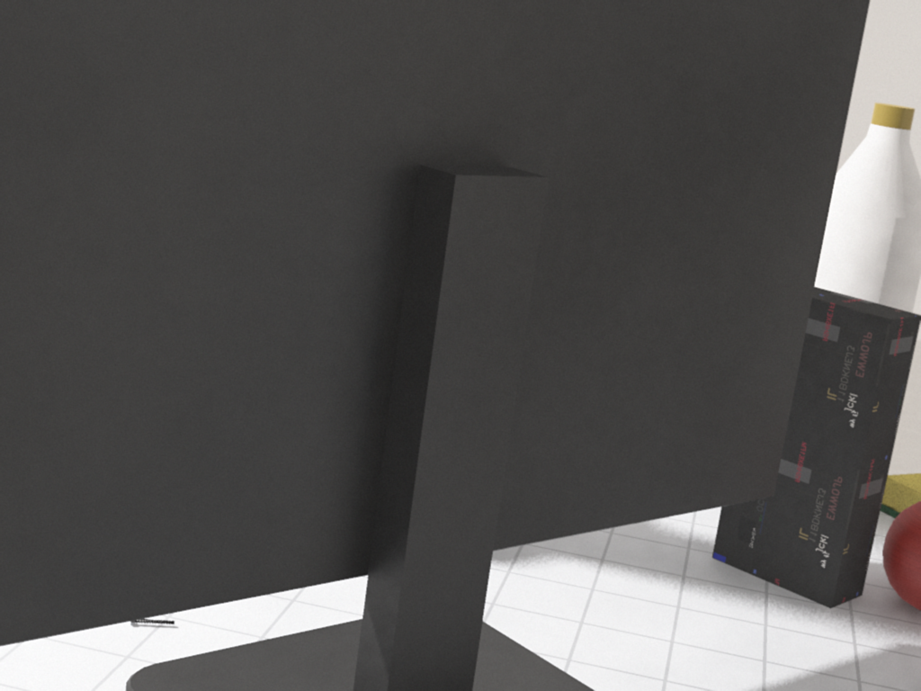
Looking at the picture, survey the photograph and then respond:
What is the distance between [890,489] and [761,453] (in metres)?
0.326

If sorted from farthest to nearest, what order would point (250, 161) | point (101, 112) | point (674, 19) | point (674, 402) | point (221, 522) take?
point (674, 402) > point (674, 19) > point (221, 522) > point (250, 161) > point (101, 112)

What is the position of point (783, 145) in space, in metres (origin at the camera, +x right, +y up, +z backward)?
(0.178, 0.110, -0.822)

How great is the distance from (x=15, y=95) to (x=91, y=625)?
22.0 cm

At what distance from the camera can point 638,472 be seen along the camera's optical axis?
817 mm

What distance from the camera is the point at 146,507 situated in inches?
24.29

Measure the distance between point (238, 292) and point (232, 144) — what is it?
2.45 inches

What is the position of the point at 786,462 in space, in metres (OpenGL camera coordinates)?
(0.214, -0.077, -0.980)

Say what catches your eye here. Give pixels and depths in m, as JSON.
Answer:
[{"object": "box", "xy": [829, 454], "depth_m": 0.958}]

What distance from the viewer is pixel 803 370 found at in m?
0.966

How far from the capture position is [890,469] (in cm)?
377.7

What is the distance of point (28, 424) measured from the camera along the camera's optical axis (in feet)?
1.877

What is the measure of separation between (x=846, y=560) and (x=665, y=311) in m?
0.270

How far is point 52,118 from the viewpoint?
0.545 meters

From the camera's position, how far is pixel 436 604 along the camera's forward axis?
2.312 feet

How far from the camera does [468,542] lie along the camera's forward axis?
70.7 centimetres

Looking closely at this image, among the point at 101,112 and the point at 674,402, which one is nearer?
the point at 101,112

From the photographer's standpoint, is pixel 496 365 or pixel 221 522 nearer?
pixel 221 522
